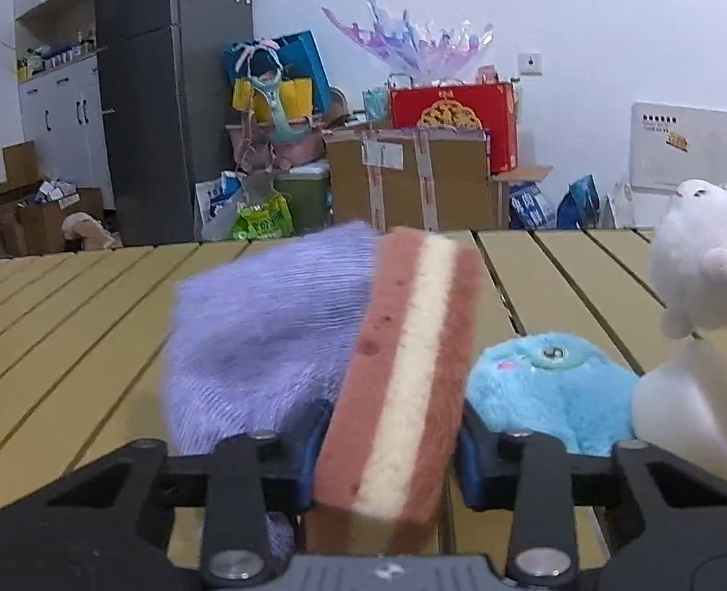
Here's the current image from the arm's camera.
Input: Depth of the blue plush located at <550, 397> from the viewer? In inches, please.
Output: 7.7 inches
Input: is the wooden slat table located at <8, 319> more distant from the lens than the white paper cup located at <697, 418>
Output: yes
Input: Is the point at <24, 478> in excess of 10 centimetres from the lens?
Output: yes
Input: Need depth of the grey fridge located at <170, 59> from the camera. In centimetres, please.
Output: 182.7 centimetres
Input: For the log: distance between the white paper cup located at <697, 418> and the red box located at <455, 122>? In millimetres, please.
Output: 1534 millimetres
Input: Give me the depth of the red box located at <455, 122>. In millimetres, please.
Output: 1565 millimetres
